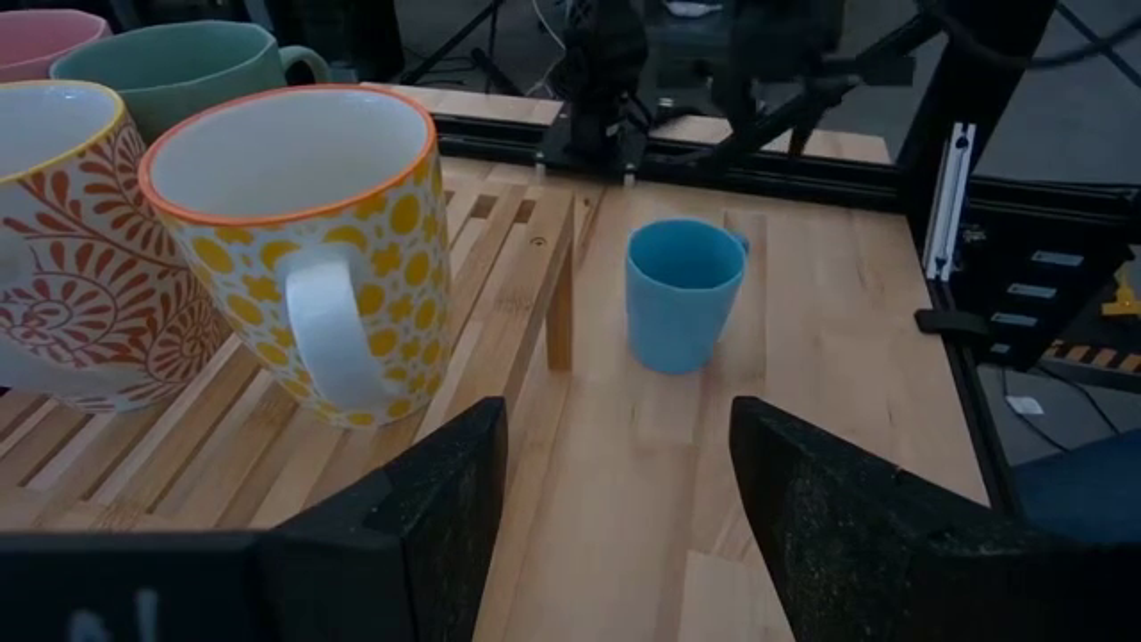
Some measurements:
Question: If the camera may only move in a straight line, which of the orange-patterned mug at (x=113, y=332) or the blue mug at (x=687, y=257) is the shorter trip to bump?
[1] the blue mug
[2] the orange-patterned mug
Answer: [2] the orange-patterned mug

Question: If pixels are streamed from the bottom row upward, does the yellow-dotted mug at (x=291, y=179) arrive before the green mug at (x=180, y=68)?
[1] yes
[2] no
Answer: [1] yes

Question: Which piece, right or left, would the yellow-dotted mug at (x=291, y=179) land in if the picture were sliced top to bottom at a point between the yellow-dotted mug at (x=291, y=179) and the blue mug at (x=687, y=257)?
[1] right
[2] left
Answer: [2] left

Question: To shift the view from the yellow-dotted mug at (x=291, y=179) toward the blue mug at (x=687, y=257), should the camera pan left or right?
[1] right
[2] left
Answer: [1] right

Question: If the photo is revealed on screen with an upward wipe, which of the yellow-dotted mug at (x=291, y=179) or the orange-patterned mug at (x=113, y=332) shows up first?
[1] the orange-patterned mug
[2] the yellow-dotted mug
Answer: [1] the orange-patterned mug

